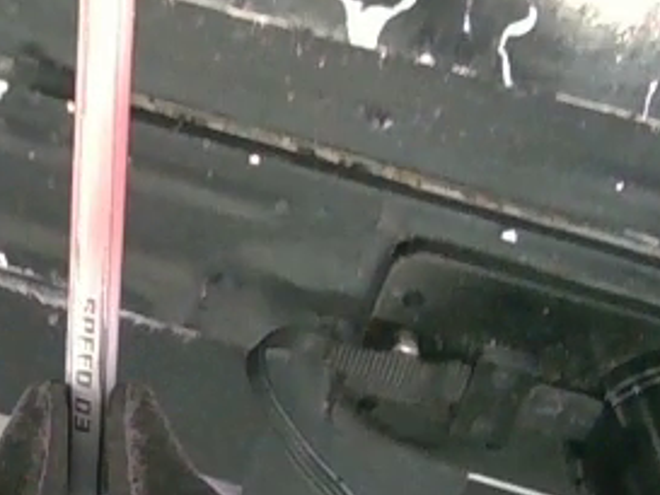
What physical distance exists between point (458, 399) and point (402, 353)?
0.023m

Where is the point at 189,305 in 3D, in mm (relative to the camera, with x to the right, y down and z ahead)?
(-43, 18, 319)

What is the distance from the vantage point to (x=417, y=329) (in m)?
0.319

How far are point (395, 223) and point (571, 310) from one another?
55mm

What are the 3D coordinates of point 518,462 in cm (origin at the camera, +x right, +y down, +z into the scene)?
(5.6, 6.7, 34.1)

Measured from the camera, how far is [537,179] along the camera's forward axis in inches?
11.94

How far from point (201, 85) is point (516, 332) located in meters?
0.115

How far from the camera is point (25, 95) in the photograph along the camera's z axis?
0.288 m

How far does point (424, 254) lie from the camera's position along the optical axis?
0.308m

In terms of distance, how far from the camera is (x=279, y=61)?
28.3 cm

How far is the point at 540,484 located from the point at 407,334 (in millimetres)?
68

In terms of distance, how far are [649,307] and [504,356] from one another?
0.134ft

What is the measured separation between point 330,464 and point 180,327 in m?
0.070

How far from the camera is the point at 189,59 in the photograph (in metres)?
0.282

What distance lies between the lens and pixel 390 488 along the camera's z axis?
352 millimetres

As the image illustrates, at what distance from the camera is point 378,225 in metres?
0.307

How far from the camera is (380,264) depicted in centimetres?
31.3

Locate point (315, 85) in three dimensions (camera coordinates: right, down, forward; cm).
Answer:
(-0.5, -4.3, 28.7)
